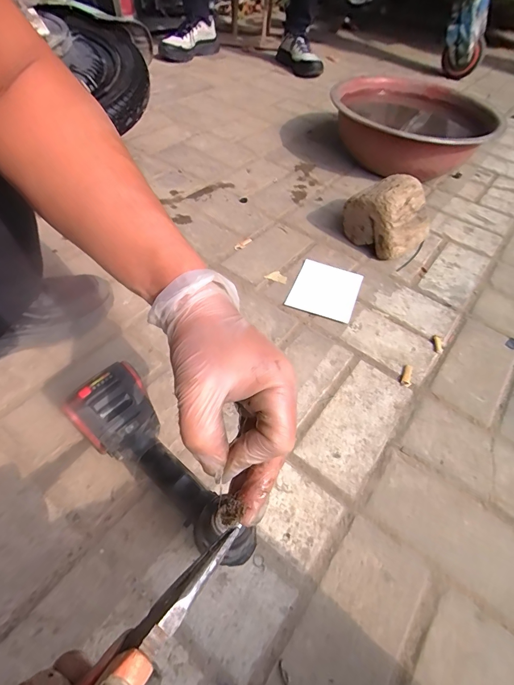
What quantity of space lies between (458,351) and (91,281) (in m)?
0.565

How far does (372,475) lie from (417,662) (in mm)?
166

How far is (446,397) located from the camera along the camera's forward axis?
493mm

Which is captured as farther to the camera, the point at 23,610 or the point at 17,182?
the point at 23,610

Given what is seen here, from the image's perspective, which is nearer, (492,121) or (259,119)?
(492,121)

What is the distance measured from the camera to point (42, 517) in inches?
14.43

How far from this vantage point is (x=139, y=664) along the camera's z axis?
15.2 centimetres

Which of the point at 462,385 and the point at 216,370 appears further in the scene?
the point at 462,385

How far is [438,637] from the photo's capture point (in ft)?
1.084

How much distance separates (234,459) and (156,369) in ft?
1.025

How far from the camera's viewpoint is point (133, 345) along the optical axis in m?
0.511

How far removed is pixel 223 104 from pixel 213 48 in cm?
55.3

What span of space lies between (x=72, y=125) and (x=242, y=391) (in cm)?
21.5

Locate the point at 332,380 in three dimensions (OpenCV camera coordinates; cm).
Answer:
(10.6, 5.4, 49.8)

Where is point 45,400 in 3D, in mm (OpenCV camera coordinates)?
(-268, 74, 445)

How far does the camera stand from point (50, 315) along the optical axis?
466mm

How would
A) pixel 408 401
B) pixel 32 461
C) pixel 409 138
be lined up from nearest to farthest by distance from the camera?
pixel 32 461
pixel 408 401
pixel 409 138

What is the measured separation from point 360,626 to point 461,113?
1.116m

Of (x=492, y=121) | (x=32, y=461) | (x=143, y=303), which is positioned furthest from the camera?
(x=492, y=121)

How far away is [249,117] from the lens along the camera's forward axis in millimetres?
1058

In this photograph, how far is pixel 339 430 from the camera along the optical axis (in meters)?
0.453

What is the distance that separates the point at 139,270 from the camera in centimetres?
24.0

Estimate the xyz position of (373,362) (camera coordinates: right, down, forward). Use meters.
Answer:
(0.173, 0.030, 0.523)
